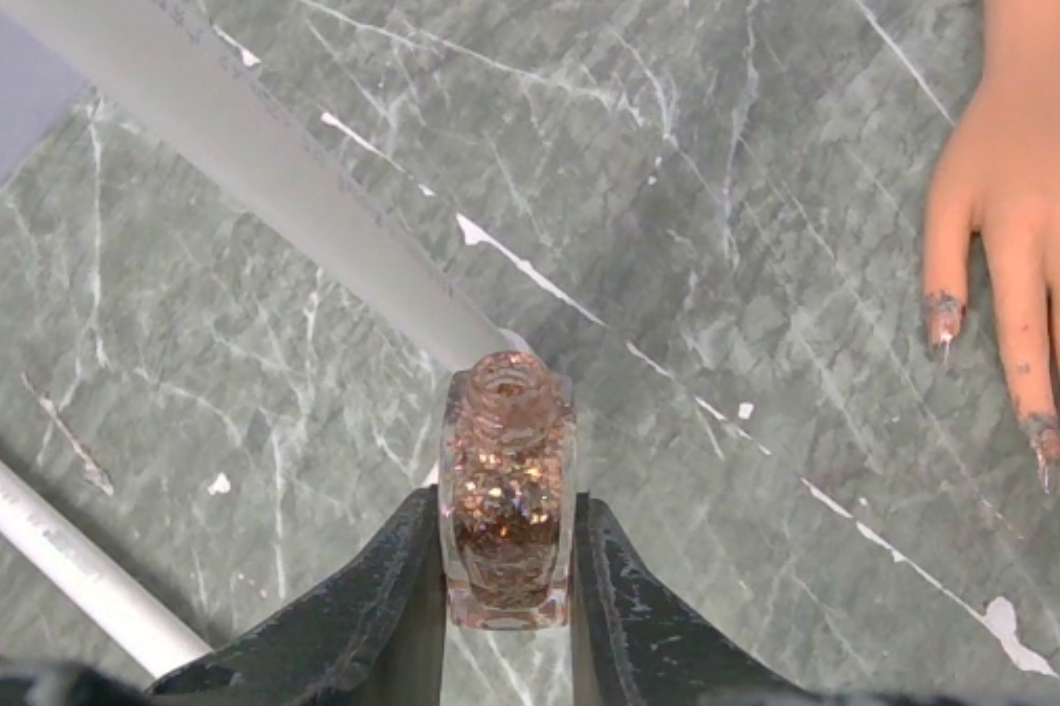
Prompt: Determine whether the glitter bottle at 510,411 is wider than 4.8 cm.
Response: no

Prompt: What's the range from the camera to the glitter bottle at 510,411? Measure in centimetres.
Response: approx. 13.7 cm

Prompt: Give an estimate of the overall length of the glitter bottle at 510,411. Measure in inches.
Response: approx. 1.7 in

